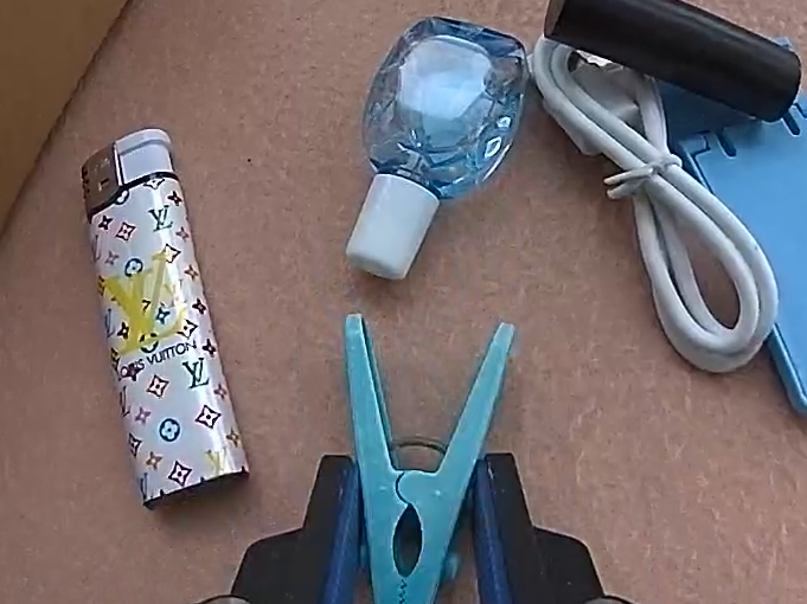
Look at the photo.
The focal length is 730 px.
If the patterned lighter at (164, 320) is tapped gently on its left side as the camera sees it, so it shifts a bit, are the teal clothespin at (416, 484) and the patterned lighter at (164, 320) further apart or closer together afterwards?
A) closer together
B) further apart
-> A
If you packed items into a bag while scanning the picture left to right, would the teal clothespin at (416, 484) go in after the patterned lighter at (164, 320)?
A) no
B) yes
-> B
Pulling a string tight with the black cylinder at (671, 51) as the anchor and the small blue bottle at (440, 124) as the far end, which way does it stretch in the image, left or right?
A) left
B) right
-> A
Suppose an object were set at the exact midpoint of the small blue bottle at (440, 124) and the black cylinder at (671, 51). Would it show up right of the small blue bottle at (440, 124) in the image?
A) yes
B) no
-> A
